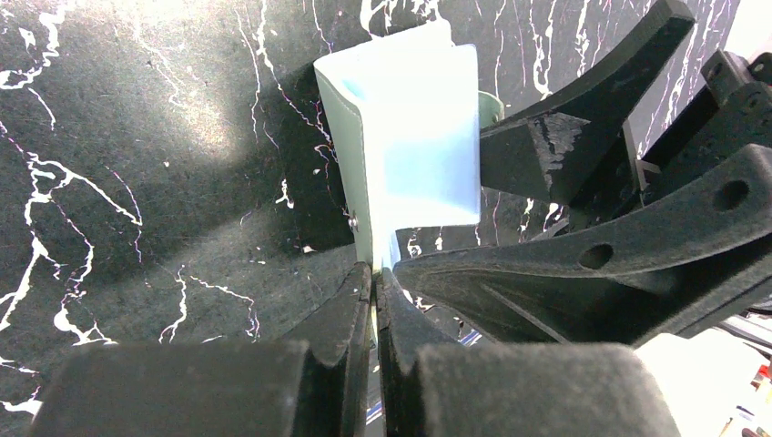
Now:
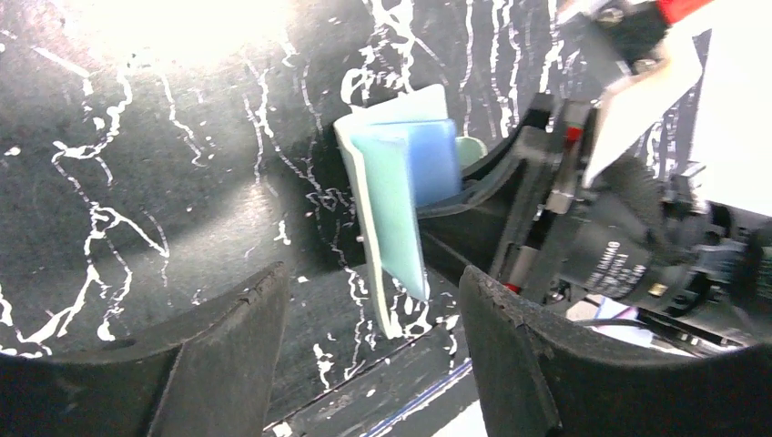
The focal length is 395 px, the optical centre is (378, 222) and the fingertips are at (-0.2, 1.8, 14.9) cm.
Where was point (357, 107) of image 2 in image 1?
[375, 37]
